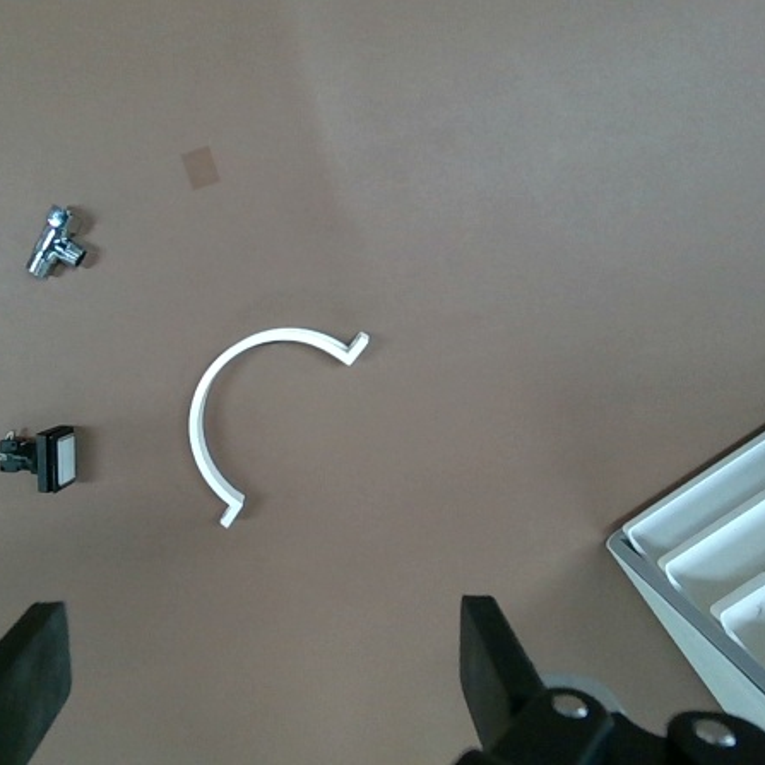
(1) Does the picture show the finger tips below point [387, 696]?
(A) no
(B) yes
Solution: (A)
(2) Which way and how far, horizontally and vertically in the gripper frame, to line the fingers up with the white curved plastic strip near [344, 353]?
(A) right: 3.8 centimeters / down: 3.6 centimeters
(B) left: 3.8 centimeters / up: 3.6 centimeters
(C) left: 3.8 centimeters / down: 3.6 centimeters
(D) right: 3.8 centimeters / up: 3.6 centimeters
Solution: (D)
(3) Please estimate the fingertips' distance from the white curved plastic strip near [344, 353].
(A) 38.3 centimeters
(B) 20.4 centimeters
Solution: (A)
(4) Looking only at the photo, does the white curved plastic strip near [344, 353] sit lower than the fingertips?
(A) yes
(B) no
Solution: (B)
